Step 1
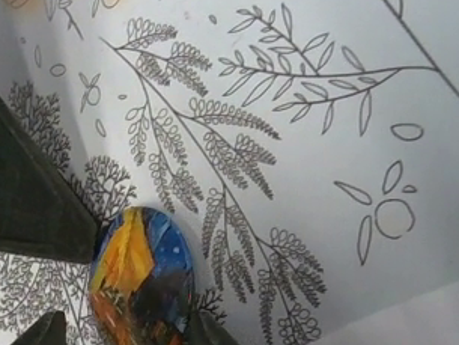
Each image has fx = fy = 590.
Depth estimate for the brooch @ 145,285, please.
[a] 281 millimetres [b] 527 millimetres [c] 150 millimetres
c
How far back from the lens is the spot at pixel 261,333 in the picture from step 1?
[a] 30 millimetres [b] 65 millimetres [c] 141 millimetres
c
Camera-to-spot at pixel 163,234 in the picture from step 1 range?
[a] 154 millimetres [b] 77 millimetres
a
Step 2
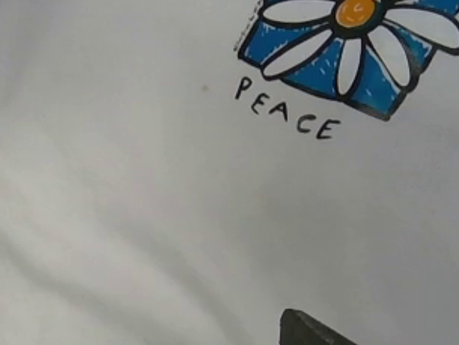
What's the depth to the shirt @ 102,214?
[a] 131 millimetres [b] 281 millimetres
b
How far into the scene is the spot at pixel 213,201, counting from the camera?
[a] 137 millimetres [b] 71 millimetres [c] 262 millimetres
c
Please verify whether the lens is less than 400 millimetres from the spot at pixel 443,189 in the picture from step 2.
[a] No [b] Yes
b
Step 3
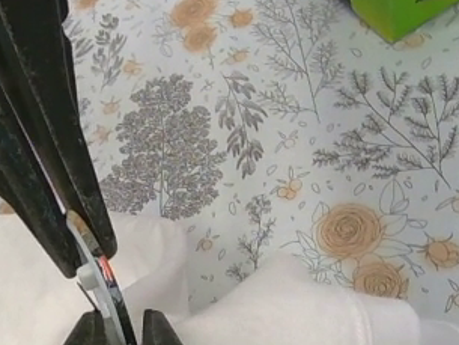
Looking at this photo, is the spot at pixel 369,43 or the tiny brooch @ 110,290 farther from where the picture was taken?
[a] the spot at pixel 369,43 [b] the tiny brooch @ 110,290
a
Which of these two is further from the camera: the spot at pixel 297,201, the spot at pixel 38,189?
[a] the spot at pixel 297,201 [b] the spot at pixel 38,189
a
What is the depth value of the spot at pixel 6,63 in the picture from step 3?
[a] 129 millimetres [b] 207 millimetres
a
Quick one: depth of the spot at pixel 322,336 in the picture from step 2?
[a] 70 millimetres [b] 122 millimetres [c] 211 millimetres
b
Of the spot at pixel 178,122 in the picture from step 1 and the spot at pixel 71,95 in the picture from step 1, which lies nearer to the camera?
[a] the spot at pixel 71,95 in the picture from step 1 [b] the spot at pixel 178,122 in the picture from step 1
b
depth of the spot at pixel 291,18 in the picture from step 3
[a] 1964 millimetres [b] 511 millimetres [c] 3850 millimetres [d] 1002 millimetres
b
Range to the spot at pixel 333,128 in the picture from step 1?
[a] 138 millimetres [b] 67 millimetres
a
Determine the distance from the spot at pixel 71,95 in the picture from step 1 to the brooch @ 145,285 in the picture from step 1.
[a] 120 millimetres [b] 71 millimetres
b
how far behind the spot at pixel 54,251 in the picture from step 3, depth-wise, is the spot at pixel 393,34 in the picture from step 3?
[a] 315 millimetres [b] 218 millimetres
a
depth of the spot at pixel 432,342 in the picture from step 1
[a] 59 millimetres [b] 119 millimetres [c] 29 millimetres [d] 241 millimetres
b
